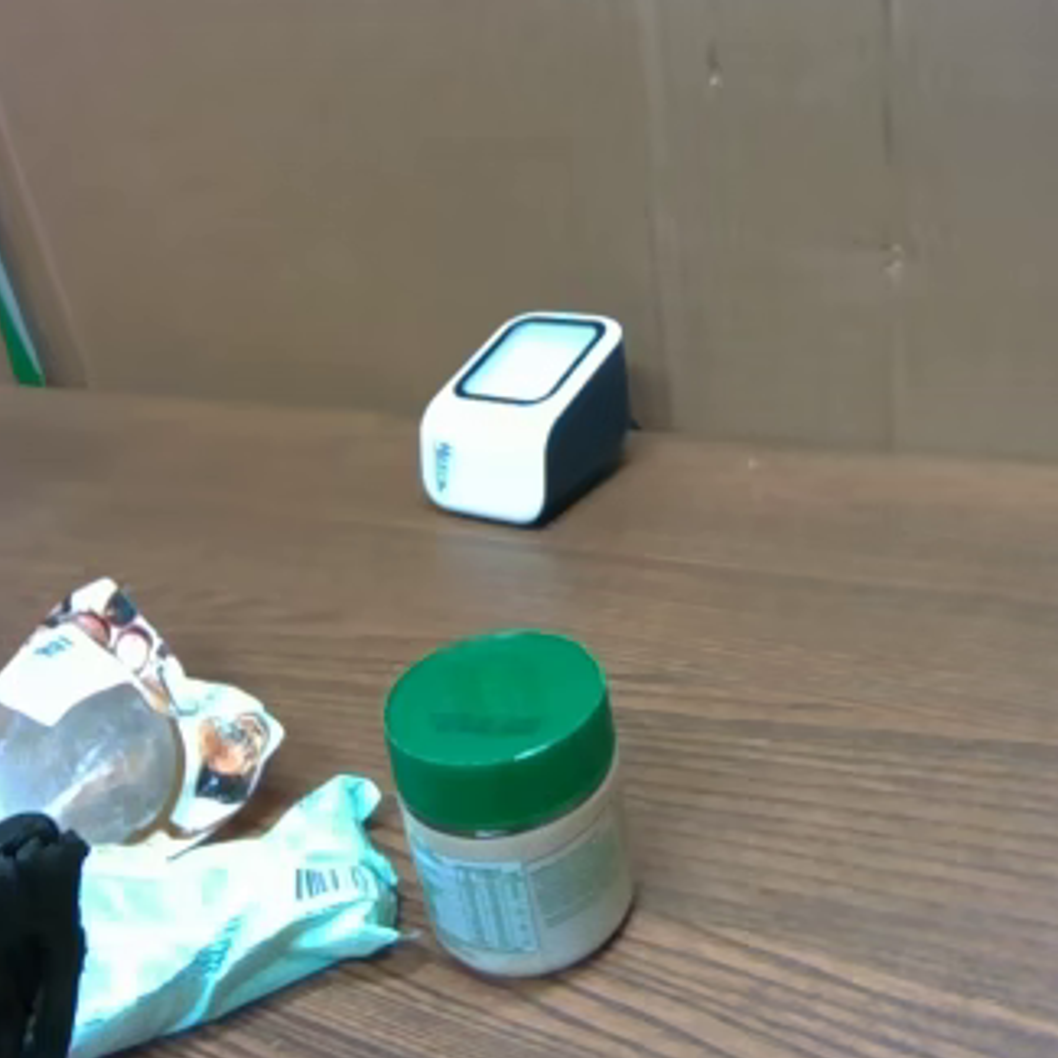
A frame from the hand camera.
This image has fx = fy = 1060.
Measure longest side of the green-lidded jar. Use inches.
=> 4.0 in
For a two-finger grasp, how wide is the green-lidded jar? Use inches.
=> 2.4 in
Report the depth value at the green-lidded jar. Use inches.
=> 12.0 in
